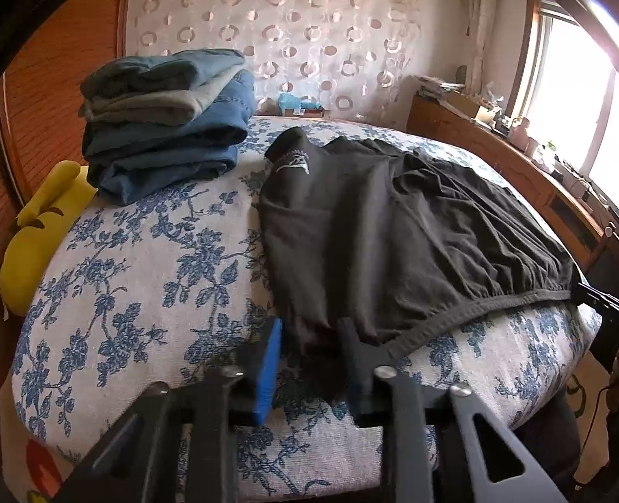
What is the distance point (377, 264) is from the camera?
0.521 ft

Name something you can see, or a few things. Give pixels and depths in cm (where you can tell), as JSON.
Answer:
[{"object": "yellow plush", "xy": [39, 243]}, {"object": "bed", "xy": [144, 276], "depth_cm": 13.8}, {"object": "black pants", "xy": [396, 235], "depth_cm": 18.0}]

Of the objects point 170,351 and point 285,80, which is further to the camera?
point 285,80

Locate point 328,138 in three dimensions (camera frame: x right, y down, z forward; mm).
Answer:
(28, -166, 341)

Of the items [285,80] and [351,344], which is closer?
[351,344]

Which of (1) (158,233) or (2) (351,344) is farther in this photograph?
(1) (158,233)

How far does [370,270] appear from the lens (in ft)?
0.501

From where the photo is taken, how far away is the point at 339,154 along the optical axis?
276 mm

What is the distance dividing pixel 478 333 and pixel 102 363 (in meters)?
0.233

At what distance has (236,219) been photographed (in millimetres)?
186

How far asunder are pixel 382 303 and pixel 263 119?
0.373 metres

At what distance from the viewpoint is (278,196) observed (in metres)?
0.197

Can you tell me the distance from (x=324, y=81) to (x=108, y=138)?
6.393 ft

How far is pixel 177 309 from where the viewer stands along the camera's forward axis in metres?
0.126

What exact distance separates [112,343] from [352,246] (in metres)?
0.161

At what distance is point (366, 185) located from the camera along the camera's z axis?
0.716 feet

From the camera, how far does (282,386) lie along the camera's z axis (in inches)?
4.14

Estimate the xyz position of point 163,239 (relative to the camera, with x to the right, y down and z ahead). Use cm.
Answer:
(-10.7, -1.0, 16.3)
